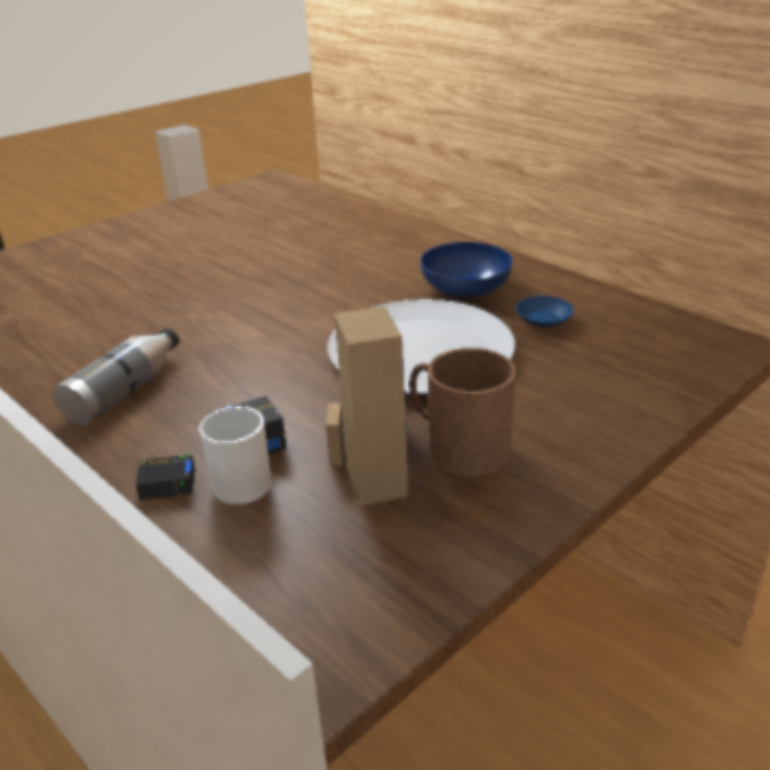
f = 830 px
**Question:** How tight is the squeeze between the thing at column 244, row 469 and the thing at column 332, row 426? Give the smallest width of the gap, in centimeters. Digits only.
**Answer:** 6.9

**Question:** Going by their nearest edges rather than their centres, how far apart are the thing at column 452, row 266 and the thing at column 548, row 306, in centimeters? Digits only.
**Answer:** 4.9

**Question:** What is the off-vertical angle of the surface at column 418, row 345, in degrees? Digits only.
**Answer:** 90

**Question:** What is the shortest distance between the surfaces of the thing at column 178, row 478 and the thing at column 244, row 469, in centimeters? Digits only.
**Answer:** 2.2

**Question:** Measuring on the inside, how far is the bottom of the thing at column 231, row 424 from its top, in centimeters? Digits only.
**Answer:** 8.4

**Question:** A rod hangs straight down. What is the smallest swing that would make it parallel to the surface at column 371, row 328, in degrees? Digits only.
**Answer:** 89

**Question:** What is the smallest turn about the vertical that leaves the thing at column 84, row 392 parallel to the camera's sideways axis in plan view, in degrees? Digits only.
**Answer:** 63

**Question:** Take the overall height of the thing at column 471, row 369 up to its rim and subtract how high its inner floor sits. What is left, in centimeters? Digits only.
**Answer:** 10.9

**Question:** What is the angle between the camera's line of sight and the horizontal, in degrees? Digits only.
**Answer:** 32

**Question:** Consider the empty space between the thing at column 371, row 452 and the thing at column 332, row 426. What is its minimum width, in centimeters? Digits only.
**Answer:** 1.1

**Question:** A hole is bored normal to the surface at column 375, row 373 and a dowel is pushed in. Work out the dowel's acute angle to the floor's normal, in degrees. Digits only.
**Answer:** 90

